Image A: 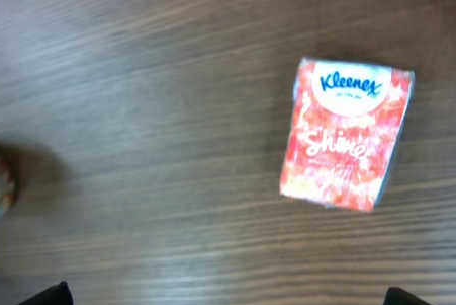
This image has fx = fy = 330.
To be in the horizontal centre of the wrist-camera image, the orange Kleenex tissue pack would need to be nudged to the left.
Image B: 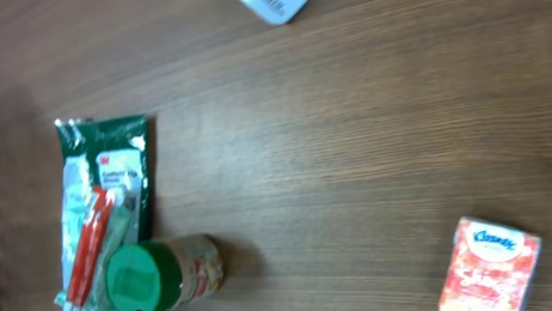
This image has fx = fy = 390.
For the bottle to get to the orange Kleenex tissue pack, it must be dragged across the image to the right.
